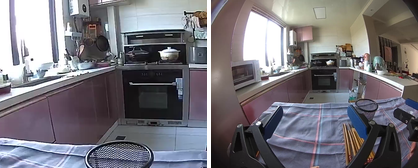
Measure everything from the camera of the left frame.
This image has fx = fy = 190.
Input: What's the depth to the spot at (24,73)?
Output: Approx. 1.64 meters.
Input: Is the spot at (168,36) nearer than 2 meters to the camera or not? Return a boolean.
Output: False
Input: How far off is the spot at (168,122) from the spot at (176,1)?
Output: Approx. 1.78 meters.
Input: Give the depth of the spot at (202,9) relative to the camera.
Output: Approx. 2.41 meters.
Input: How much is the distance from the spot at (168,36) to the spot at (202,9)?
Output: Approx. 0.70 meters.
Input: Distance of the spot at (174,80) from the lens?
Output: Approx. 2.21 meters.
